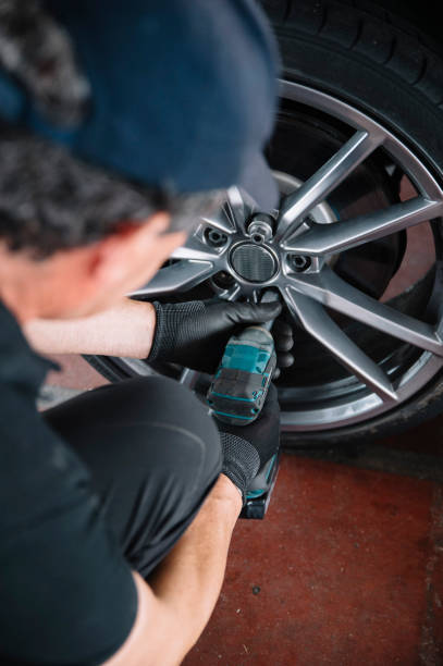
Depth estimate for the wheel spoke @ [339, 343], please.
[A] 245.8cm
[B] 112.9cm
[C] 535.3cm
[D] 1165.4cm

[B] 112.9cm

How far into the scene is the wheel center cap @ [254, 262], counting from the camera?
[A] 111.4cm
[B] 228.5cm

[A] 111.4cm

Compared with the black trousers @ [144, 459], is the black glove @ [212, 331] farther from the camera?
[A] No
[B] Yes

[B] Yes

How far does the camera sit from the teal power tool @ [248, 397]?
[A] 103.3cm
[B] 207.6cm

[A] 103.3cm

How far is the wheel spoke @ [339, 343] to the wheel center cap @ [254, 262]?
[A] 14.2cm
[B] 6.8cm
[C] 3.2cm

[A] 14.2cm

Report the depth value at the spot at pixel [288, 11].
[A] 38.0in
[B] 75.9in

[A] 38.0in

